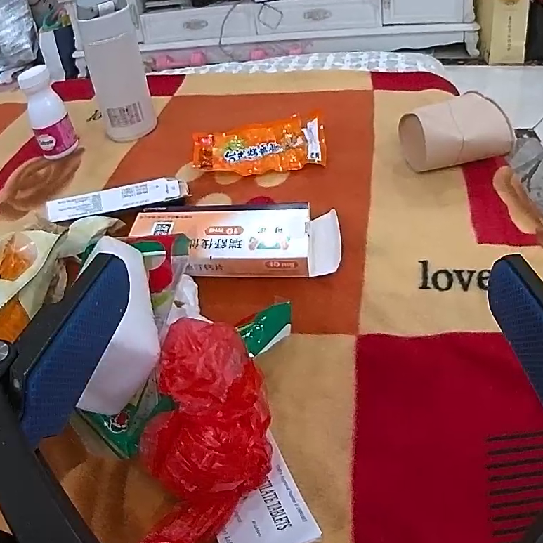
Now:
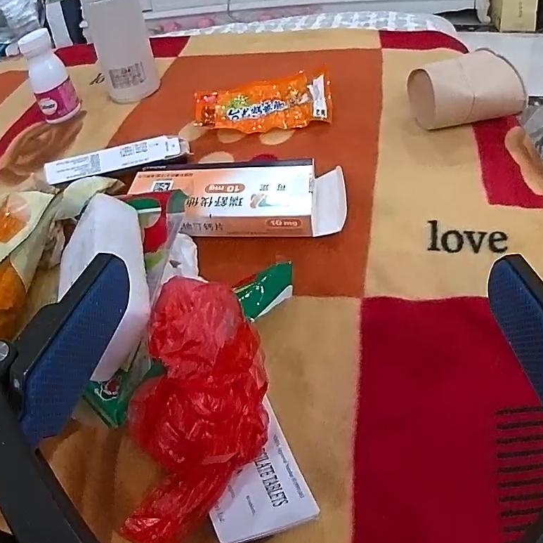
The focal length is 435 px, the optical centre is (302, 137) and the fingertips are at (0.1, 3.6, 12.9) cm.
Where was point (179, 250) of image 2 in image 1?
[182, 290]
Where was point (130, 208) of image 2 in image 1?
[135, 250]
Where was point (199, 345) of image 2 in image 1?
[209, 383]
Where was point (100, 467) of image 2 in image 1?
[109, 493]
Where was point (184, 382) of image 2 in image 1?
[195, 416]
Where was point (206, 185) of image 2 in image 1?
[206, 227]
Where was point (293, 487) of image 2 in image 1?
[296, 512]
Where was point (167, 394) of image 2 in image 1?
[178, 428]
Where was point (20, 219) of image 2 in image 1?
[26, 258]
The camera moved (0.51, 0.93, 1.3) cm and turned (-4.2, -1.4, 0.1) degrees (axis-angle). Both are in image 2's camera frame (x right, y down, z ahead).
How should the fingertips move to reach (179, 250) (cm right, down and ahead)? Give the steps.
Match in image 1: (182, 290)
Lens distortion: too large to triangulate
Depth by eye ≈ 25.2 cm
Right of the camera ≈ -7.5 cm
Down from the camera ≈ 6.9 cm
Offset = (right, down, depth) - fingertips = (-7.5, 6.9, 25.2) - (0.1, 3.6, 12.9) = (-7.6, 3.3, 12.3) cm
Would closing now pinch that exact spot? no
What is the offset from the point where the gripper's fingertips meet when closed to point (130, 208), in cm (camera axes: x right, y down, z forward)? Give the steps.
Match in image 1: (135, 250)
Lens distortion: too large to triangulate
Depth by eye ≈ 22.3 cm
Right of the camera ≈ -9.4 cm
Down from the camera ≈ 3.9 cm
Offset = (right, down, depth) - fingertips = (-9.4, 3.9, 22.3) - (0.1, 3.6, 12.9) = (-9.5, 0.3, 9.4) cm
Would closing now pinch that exact spot? no
